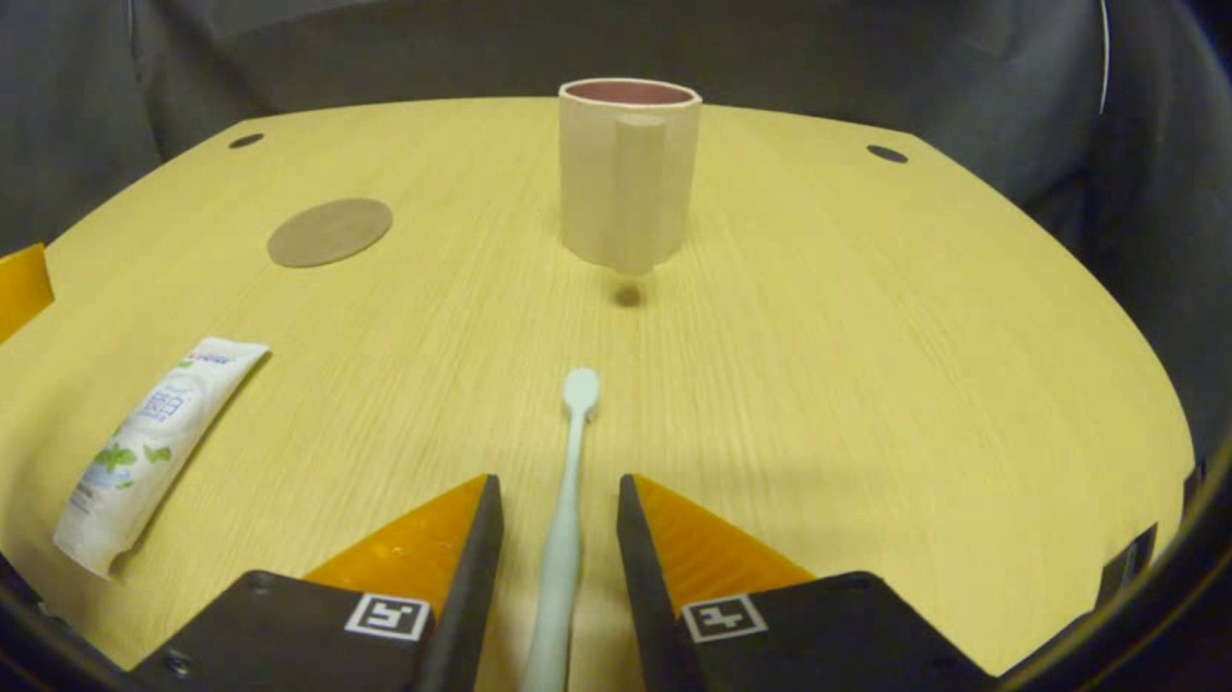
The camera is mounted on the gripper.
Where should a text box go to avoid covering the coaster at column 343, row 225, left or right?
right

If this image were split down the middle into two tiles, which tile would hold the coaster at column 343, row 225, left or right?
left

